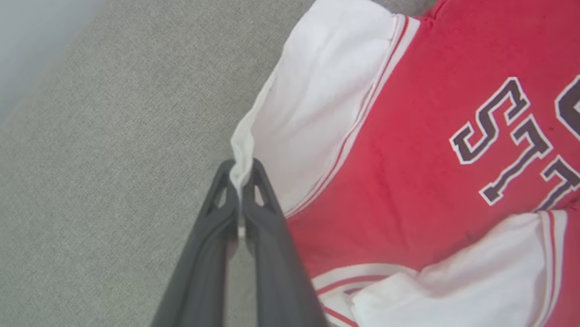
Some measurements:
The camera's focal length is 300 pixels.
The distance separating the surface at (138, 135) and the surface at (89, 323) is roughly 15.9 cm.
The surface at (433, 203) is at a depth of 21.5 cm.
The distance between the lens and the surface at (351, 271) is 21.2 cm.
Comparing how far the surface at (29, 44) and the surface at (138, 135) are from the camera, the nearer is the surface at (138, 135).
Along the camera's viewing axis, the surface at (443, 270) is 20.5 cm out.
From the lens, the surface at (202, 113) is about 23.5 cm away.
